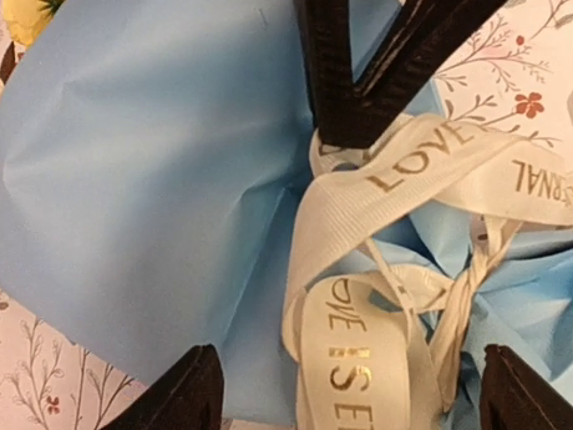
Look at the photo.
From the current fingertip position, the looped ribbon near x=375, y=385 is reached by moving 0.6 centimetres right, 0.1 centimetres down and 0.4 centimetres back.
